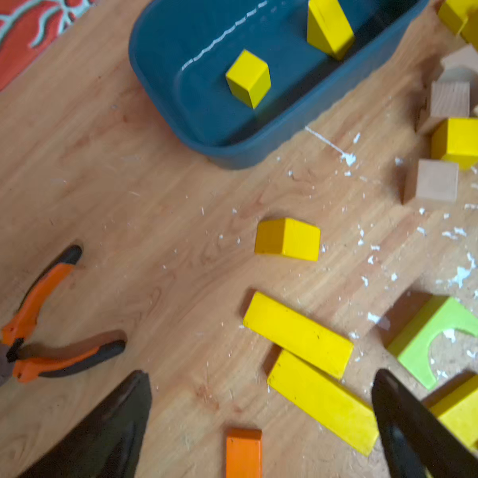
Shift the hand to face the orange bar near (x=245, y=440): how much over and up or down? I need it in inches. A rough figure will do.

Left 0 inches and down 6 inches.

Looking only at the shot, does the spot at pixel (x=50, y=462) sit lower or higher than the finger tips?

Lower.

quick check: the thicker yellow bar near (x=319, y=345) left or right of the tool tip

Right.

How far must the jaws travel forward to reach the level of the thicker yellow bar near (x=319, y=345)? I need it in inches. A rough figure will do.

About 4 inches.

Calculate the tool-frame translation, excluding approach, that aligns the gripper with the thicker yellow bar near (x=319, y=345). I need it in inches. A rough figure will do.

Right 2 inches and down 4 inches.

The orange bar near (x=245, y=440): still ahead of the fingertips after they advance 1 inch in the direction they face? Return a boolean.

True

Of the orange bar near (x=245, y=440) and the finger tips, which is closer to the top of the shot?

The finger tips.

